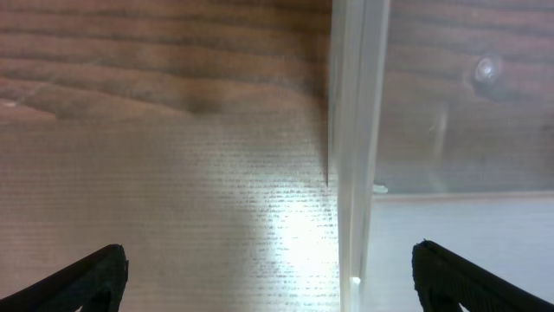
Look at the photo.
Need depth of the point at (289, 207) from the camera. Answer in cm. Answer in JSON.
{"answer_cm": 18.5}
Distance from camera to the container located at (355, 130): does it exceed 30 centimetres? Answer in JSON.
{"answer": false}
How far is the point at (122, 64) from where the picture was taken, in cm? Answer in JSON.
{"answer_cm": 15.3}
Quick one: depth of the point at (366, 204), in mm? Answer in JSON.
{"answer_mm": 186}
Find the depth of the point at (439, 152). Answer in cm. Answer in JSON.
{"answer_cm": 17.4}
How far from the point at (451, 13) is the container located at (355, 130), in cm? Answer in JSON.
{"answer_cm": 7.8}
